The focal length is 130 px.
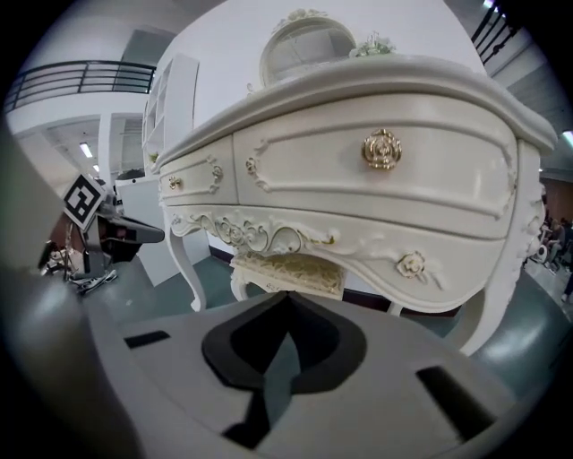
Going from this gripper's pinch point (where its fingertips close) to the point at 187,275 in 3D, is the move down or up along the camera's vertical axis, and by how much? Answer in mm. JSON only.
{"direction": "down", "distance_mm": 181}

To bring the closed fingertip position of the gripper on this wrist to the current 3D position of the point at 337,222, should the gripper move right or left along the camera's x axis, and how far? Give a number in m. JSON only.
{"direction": "right", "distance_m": 0.060}

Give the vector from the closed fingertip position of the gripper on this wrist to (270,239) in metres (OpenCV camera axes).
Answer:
(-0.020, -0.032, 0.092)

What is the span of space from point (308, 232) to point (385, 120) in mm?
140

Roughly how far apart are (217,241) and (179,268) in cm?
59.0

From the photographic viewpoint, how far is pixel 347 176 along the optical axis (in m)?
0.123

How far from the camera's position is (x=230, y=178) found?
0.700ft

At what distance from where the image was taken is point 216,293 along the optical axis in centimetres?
75.7

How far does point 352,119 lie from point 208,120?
228 millimetres

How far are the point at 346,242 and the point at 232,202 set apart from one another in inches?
7.72

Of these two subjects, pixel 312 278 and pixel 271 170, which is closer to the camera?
pixel 271 170

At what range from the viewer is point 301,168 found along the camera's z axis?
148 millimetres

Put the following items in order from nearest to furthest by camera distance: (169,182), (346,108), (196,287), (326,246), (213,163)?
(346,108), (326,246), (213,163), (169,182), (196,287)

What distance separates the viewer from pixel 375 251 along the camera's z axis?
0.402ft

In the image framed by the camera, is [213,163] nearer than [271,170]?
No

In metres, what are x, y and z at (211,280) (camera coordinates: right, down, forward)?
(-0.567, 0.401, 0.868)

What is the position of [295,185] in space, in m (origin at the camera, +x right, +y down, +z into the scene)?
(0.007, -0.049, 0.158)

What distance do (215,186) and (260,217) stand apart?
0.393 feet

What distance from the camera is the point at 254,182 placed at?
0.190 metres

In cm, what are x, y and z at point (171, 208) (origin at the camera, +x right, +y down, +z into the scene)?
(-35.0, -5.1, 32.4)

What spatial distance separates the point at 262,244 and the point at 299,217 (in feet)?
0.265

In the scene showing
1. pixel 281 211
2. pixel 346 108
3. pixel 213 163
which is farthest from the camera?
pixel 213 163

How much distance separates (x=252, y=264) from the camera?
391 millimetres

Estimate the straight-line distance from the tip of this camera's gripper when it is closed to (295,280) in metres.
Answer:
0.238

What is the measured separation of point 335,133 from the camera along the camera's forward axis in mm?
116

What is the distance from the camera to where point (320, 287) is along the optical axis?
29.7 cm

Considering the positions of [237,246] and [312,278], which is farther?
[312,278]
